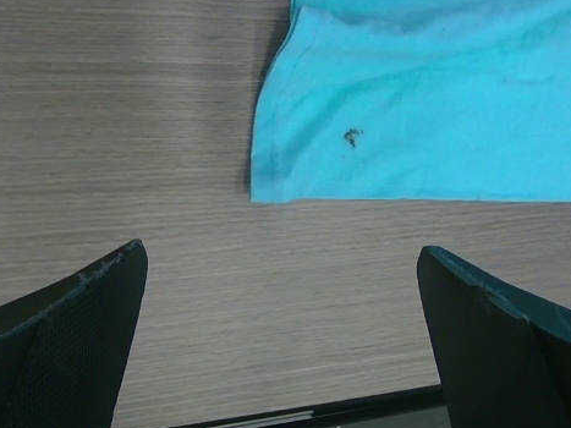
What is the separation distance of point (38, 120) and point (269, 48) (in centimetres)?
13.4

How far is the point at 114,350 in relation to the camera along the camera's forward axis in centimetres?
12.2

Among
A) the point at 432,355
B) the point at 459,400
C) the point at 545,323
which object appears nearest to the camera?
the point at 545,323

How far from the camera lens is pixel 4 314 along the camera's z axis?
0.09 metres

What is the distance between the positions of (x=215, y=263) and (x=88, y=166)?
9.4 centimetres

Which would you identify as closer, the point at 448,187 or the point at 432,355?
the point at 448,187

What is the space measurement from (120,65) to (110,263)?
0.17 m

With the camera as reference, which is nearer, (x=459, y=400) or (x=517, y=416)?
(x=517, y=416)

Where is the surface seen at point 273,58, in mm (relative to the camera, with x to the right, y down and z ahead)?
(-7, -93, 281)

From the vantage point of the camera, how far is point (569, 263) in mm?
375

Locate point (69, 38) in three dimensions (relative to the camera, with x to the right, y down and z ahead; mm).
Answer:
(-115, -93, 252)

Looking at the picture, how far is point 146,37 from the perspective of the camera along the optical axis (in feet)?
0.86

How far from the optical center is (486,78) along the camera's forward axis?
0.32 m

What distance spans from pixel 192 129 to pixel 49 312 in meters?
0.20

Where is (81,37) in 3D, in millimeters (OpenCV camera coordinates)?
(-109, -95, 254)

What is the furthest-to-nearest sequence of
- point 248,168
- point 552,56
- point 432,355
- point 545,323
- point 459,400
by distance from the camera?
point 432,355 → point 552,56 → point 248,168 → point 459,400 → point 545,323

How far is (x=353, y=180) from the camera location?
0.31 metres

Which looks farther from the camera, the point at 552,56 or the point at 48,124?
the point at 552,56

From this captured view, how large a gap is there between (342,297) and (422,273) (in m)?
0.19

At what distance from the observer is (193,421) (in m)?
0.33

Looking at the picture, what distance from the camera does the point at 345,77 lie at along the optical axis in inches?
11.22

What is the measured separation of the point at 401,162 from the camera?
1.039 ft

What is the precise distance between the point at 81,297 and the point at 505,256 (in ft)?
1.08
